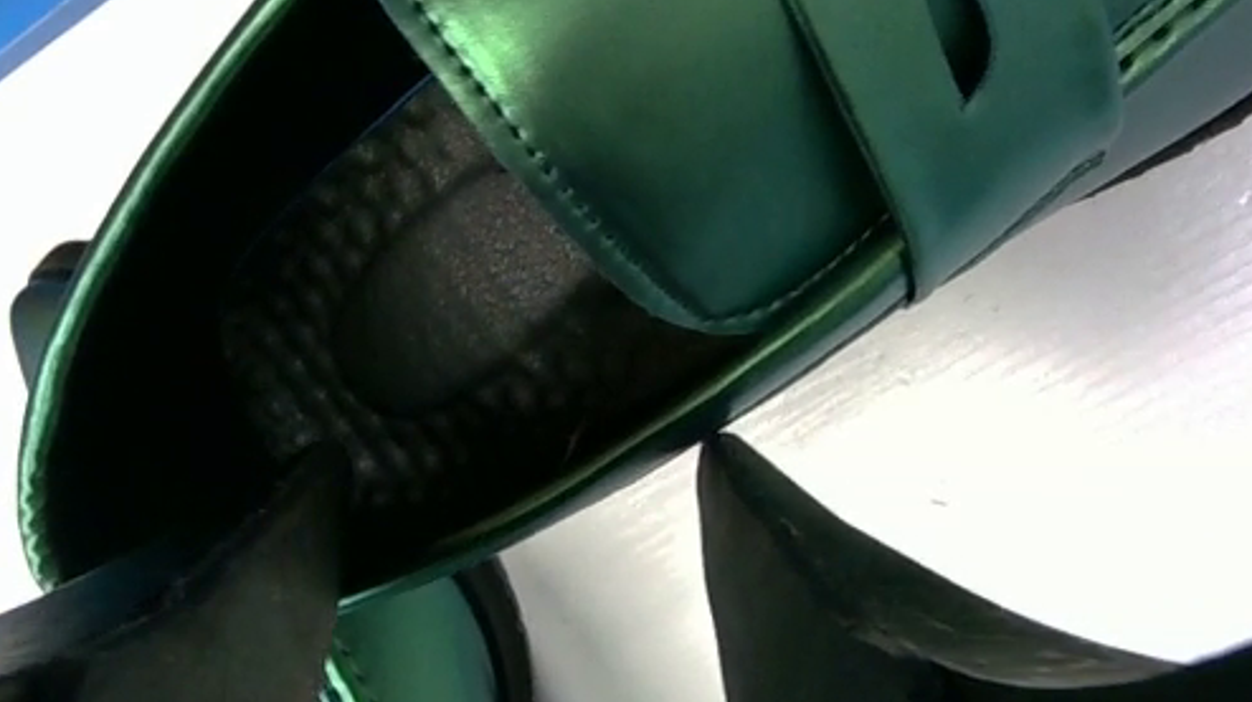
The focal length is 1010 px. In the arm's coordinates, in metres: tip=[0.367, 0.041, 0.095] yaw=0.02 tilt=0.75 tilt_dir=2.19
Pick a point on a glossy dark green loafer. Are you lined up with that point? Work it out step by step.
Glossy dark green loafer: at (688, 34)
Spot straight below the gripper: (524, 461)
Error right in the image ≈ 0.034 m
Error up in the image ≈ 0.060 m
Image right, in the arm's axes = (cos(yaw), sin(yaw)) = (cos(0.02), sin(0.02)) = (1.000, 0.020)
Image up, in the arm's axes = (-sin(yaw), cos(yaw)) = (-0.020, 1.000)
Move = error right × image right + error up × image up = 0.034 × (1.000, 0.020) + 0.060 × (-0.020, 1.000) = (0.033, 0.061) m
Goal = tip + move = (0.367, 0.041) + (0.033, 0.061) = (0.400, 0.102) m
Length of the move = √(0.033² + 0.061²) = 0.069 m
Lined up (within 0.02 m)? 0.069 ≥ 0.02, so no
